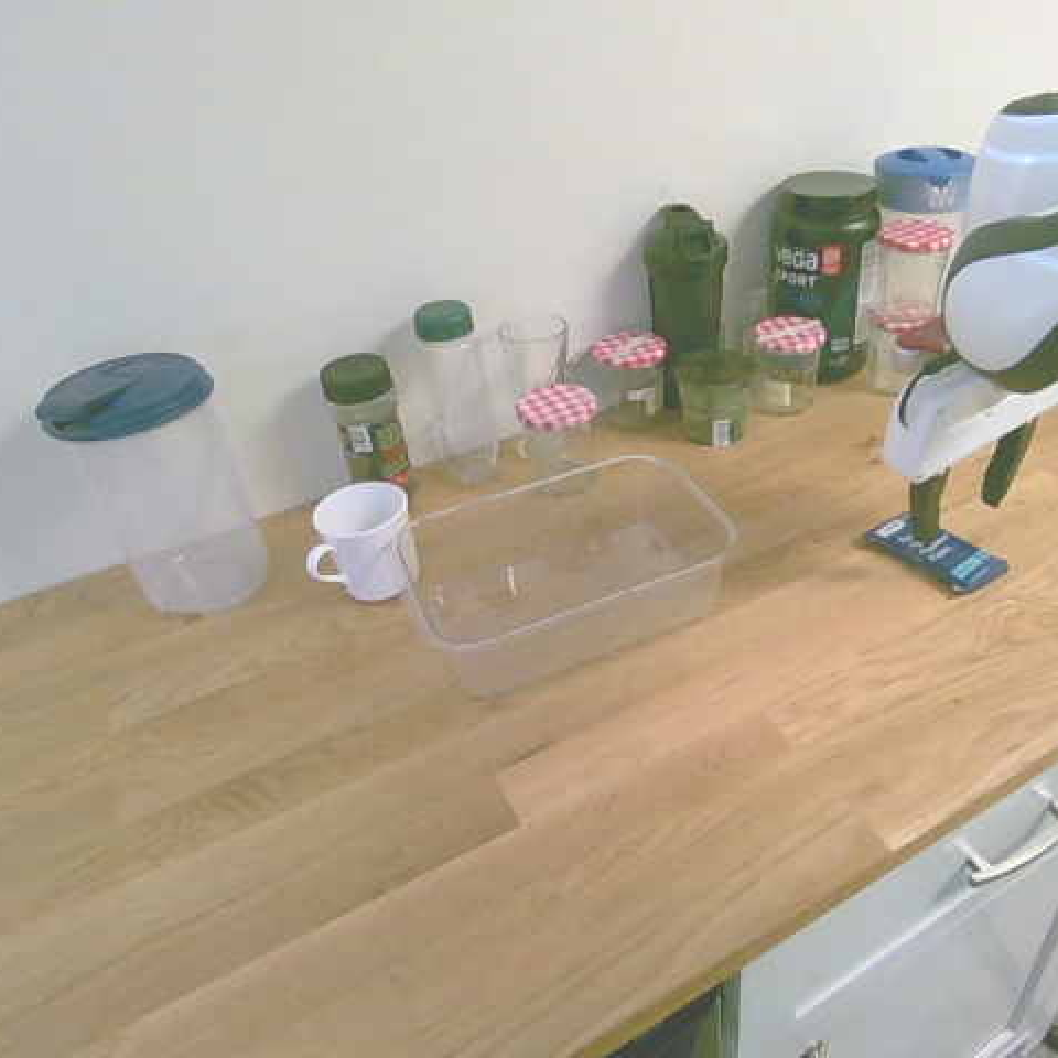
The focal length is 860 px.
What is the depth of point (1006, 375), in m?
0.492
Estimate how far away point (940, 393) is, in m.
0.614
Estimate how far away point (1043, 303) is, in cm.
45.4
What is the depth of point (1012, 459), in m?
0.736
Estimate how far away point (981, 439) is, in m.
0.673
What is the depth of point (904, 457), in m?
0.642
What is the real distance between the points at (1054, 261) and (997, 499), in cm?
36.1
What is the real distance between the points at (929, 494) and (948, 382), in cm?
10.8
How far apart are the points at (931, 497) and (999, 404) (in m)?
0.087
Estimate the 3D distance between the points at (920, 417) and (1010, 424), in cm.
11.5
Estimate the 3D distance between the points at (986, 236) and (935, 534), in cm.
30.6
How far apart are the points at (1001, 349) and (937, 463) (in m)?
0.183
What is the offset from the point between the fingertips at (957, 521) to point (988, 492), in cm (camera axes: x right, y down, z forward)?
3.1, -2.6, 1.0
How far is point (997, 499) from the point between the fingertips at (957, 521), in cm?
4.2
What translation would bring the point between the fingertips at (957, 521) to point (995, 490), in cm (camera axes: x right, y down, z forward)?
3.4, -2.7, 0.2
